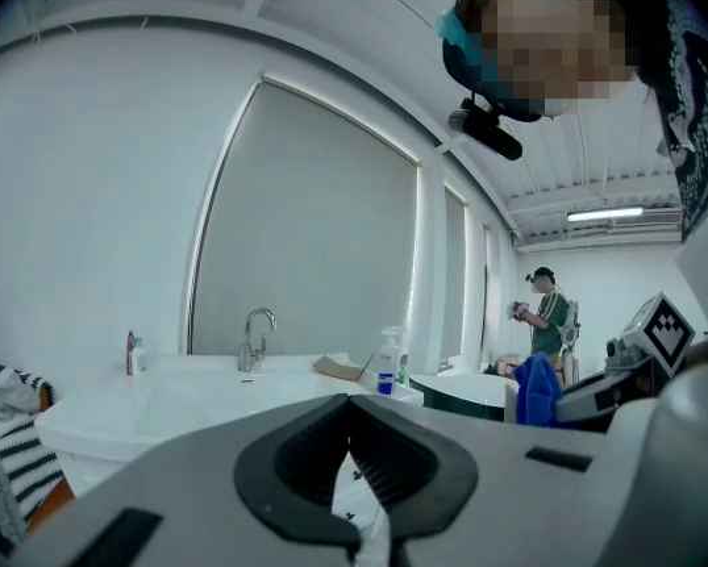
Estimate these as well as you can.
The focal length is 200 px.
The estimated depth of pixel (412, 142) from the camera is 1.7m.
The extra depth of pixel (387, 236) over pixel (269, 215) is 0.5m.
The picture puts pixel (448, 334) at a depth of 2.0m.
The distance between the lens and pixel (438, 263) is 1.7m.
The distance from the camera to pixel (467, 261) is 2.4m.
The distance from the camera to pixel (304, 146) comes out to 1.2m.
As the crow flies, pixel (412, 142) to pixel (467, 261) is 1.6m.
The real-world distance between pixel (438, 263) and pixel (304, 146) is approximately 1.4m.
